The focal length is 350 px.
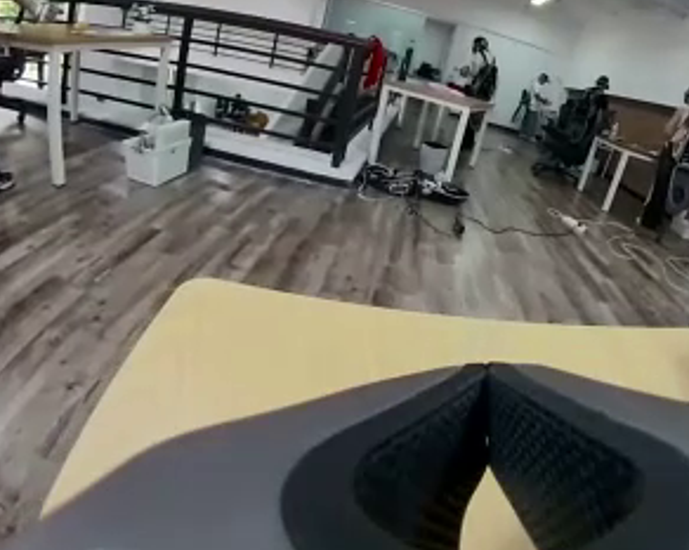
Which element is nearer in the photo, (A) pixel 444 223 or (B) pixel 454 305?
(B) pixel 454 305

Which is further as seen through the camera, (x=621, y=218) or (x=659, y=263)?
(x=621, y=218)

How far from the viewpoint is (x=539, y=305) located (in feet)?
5.20

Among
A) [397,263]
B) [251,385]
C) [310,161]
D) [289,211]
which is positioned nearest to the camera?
[251,385]

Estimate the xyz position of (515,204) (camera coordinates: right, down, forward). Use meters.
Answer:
(1.454, -0.591, 2.804)

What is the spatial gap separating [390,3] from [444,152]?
2946mm

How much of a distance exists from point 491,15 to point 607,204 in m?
3.20

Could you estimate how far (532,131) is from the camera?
436.2cm

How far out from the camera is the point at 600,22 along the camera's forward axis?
11.041 feet

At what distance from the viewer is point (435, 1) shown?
3.96 metres

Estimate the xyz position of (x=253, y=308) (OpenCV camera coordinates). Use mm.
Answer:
(-71, 26, 300)

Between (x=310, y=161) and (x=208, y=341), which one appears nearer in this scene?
(x=208, y=341)

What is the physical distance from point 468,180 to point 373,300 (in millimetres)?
2197

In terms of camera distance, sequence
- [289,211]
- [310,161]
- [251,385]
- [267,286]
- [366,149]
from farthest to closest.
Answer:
[366,149], [310,161], [289,211], [267,286], [251,385]

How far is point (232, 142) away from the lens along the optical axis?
268.7cm

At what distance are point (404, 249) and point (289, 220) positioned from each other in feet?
2.10

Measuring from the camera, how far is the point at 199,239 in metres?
1.74

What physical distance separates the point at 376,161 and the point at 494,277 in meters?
1.81

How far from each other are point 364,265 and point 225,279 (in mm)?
608

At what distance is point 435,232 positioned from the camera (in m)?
2.12

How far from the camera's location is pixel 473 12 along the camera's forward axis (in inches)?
153.61

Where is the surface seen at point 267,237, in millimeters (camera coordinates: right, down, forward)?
(-375, -176, 1833)

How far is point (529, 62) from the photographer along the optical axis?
4.03 m
